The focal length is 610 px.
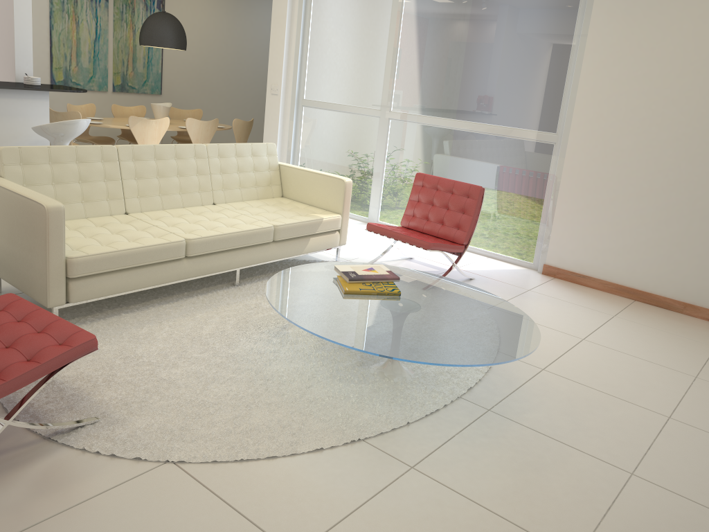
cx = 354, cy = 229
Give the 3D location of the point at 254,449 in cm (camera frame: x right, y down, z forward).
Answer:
(-42, 92, 257)

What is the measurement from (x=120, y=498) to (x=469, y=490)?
4.38 ft

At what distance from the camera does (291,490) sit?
235 cm

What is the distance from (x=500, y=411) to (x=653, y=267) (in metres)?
2.66

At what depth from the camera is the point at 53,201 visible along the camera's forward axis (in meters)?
3.32

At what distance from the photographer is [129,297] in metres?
4.05

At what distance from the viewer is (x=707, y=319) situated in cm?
484

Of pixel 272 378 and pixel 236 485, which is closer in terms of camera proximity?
pixel 236 485

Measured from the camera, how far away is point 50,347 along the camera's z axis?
2.48 m

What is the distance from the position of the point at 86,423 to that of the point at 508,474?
5.92 feet

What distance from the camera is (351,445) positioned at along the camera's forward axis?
2685mm

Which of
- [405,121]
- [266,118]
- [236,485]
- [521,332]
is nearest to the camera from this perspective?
[236,485]

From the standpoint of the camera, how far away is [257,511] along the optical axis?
2221 mm

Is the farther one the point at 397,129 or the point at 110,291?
the point at 397,129

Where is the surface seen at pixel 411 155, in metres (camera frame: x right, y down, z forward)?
(0.61, -0.79, 6.49)

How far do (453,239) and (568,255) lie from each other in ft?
3.84

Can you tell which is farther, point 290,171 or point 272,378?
point 290,171

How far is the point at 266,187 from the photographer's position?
546cm

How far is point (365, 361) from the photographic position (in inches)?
138

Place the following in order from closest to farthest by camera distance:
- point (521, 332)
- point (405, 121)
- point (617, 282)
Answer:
point (521, 332) < point (617, 282) < point (405, 121)

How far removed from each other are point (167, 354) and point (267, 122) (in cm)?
470

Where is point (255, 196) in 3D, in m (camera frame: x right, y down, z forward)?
(-0.86, -0.29, 5.36)

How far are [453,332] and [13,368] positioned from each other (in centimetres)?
191
